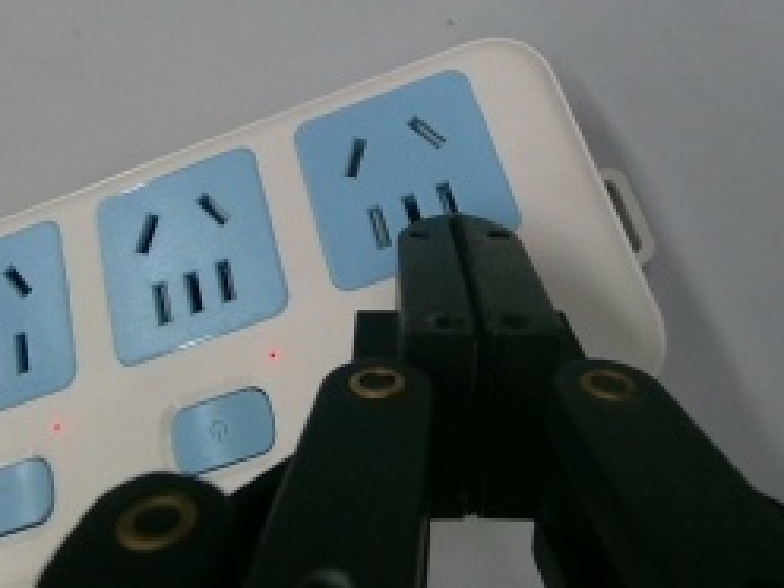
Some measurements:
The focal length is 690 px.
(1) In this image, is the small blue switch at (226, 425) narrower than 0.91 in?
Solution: Yes.
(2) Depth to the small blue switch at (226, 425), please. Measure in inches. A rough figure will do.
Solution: 5 in.
